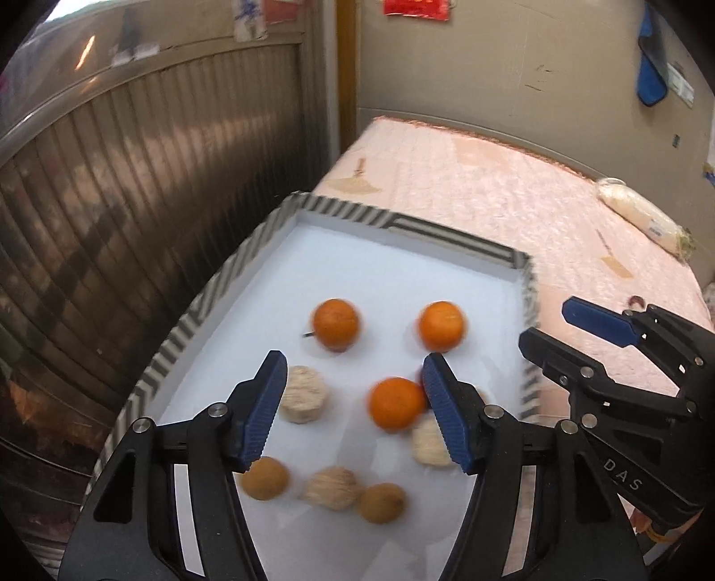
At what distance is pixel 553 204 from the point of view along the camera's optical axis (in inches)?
12.99

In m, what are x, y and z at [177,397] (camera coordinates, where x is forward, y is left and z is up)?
(0.156, 0.125, -0.075)

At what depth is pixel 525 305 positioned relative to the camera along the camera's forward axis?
7.36 inches

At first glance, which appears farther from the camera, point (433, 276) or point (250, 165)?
point (250, 165)

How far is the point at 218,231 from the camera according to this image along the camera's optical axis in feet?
1.183

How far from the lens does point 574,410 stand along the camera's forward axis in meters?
0.075

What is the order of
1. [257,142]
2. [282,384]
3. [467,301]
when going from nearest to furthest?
[282,384], [467,301], [257,142]

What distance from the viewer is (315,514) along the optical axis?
0.117m

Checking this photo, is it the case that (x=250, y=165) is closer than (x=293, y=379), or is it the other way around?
(x=293, y=379)

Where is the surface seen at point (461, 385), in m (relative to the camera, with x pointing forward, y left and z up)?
(0.090, -0.039, -0.034)

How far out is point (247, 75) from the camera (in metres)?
0.293

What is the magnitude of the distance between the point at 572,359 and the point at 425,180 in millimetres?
306

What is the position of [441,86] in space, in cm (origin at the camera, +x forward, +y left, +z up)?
(53.7, -22.7, 53.0)

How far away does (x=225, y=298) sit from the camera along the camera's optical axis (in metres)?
0.194

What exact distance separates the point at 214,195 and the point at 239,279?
0.203 meters

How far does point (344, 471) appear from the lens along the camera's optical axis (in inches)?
4.87

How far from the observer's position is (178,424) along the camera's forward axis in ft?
0.228

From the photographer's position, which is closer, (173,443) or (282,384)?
(173,443)

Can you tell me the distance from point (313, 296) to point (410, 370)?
0.092 m

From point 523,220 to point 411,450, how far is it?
0.990 ft

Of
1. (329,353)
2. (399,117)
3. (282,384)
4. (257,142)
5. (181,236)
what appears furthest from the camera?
(399,117)

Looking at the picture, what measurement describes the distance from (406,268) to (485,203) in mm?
174

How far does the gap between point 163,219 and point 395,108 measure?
64.8 cm
